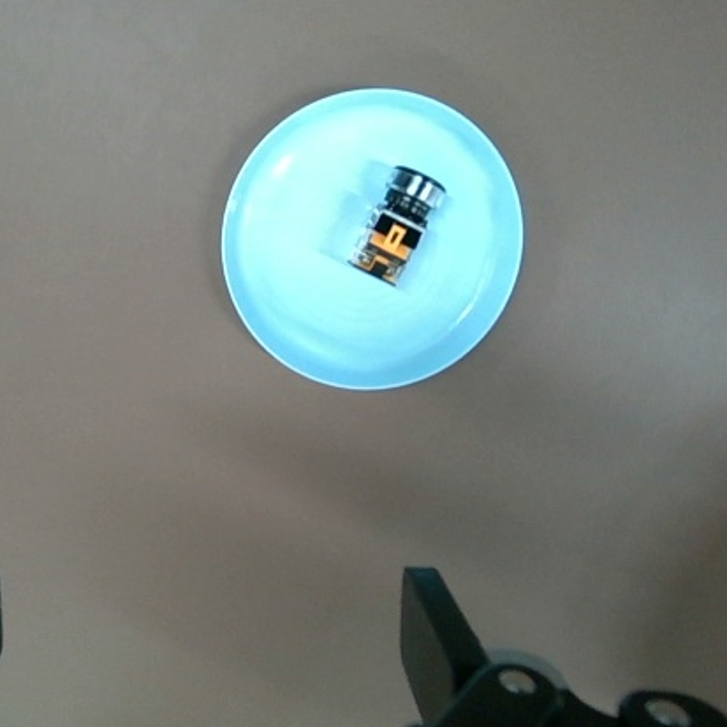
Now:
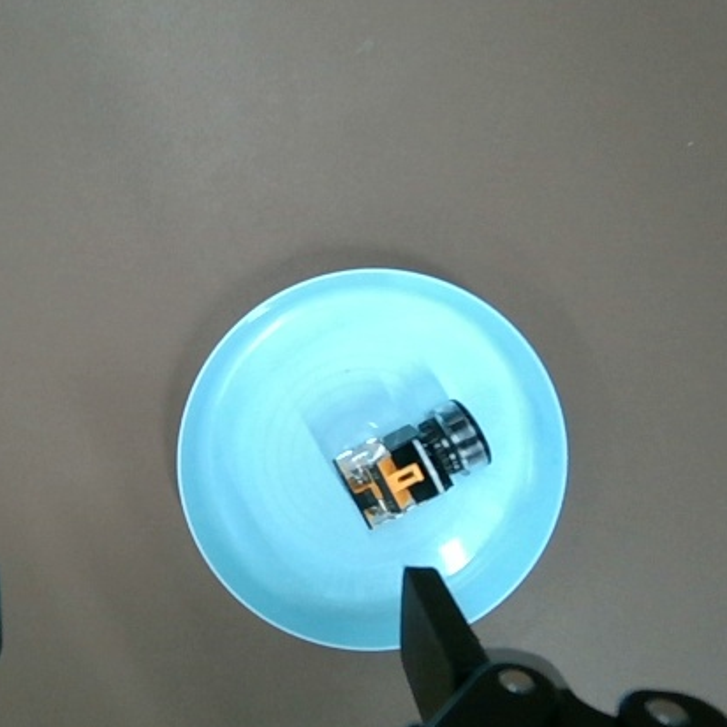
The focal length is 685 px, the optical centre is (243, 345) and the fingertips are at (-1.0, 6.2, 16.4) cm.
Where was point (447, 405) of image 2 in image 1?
[394, 173]
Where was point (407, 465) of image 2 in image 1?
[389, 230]
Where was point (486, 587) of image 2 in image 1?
[501, 275]
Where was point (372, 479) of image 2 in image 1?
[374, 254]
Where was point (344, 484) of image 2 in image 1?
[361, 270]
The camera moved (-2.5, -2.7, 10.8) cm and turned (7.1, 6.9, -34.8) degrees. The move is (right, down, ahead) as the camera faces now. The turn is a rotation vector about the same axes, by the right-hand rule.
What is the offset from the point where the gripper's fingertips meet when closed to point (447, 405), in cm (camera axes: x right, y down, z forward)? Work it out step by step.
In image 1: (394, 173)
Lens distortion: small
Without the rotation = (394, 173) rotated by (-7.1, -6.9, 34.8) degrees = (356, 347)
Shift in x = 356 - 447 = -91 px
Pixels from centre = 356 - 243 = 113 px
Depth = (focal length × move right - pixels from centre × move ahead) / shift = (685 × (-2.5) - 113 × 10.8) / (-91) = (-1712.5 - 1220.4) / (-91) = -2932.9 / (-91) = 32.2 cm
Right of the camera = (x - centre x) × depth / focal length = (447 - 243) × 32.2 / 685 = 9.6 cm
Down from the camera = (y - centre y) × depth / focal length = (405 - 345) × 32.2 / 685 = 2.8 cm
Offset = (right, down, depth) - fingertips = (9.6, 2.8, 32.2) - (-1.0, 6.2, 16.4) = (10.6, -3.4, 15.8) cm
Between the fingers? no
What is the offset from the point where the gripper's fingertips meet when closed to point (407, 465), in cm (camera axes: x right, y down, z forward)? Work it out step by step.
In image 1: (389, 230)
Lens distortion: small
Without the rotation = (389, 230) rotated by (-7.1, -6.9, 34.8) degrees = (322, 389)
Shift in x = 322 - 407 = -85 px
Pixels from centre = 322 - 243 = 79 px
Depth = (focal length × move right - pixels from centre × move ahead) / shift = (685 × (-2.5) - 79 × 10.8) / (-85) = (-1712.5 - 853.2) / (-85) = -2565.7 / (-85) = 30.2 cm
Right of the camera = (x - centre x) × depth / focal length = (407 - 243) × 30.2 / 685 = 7.2 cm
Down from the camera = (y - centre y) × depth / focal length = (465 - 345) × 30.2 / 685 = 5.3 cm
Offset = (right, down, depth) - fingertips = (7.2, 5.3, 30.2) - (-1.0, 6.2, 16.4) = (8.2, -0.9, 13.8) cm
Between the fingers? no
